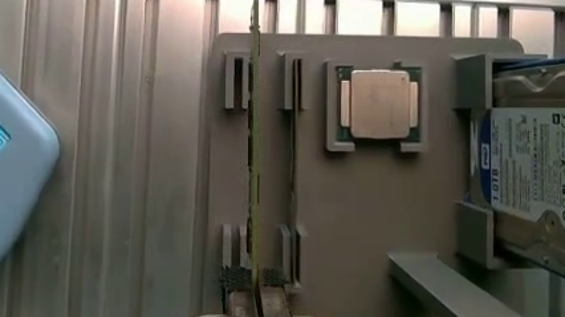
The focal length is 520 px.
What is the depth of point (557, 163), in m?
0.251
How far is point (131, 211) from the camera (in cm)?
34.3
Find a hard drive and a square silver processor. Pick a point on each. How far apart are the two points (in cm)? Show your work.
Hard drive: pixel (564, 145), depth ≈ 24.7 cm
Square silver processor: pixel (383, 109), depth ≈ 32.8 cm
Gap across the image ≈ 6.4 cm
Depth gap = 32.8 - 24.7 = 8.1 cm
Total distance = sqrt(gap across the image^2 + depth gap^2) = sqrt(6.4^2 + 8.1^2) = 10.3 cm
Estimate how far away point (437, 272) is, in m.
0.309
